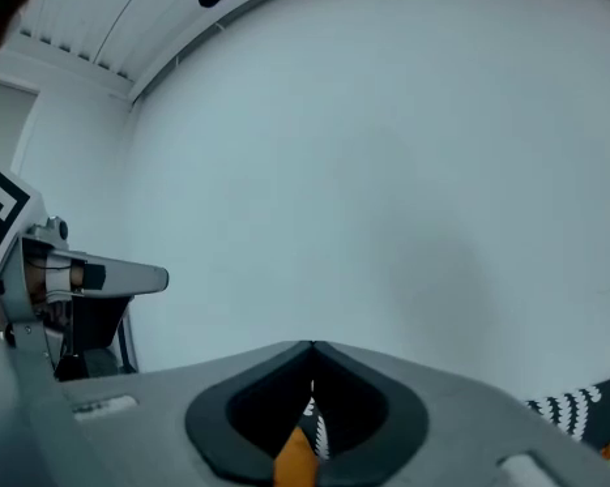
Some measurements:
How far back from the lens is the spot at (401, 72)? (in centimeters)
The camera is 45.6 cm from the spot at (401, 72).
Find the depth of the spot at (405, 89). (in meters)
Close to 0.451 m.
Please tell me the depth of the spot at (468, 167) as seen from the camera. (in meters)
I'd estimate 0.376 m.
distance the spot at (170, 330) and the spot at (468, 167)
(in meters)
Just about 1.329 m.
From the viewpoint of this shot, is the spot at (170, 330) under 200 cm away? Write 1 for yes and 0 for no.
1
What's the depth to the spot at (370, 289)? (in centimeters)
46.4 cm from the camera.
